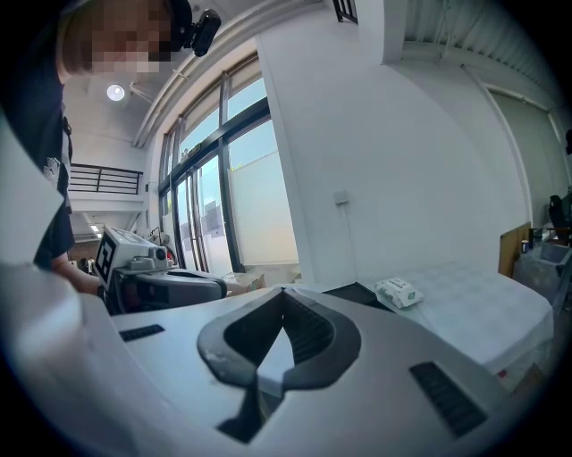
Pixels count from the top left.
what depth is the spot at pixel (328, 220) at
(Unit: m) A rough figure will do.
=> 0.89 metres
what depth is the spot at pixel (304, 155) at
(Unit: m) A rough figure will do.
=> 0.94 metres
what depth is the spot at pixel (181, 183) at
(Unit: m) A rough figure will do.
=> 2.21 metres
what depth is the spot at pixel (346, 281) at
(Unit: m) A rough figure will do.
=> 0.85 metres
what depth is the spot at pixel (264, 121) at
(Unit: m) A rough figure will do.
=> 1.47 metres
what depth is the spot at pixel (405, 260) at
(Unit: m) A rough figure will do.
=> 0.69 metres
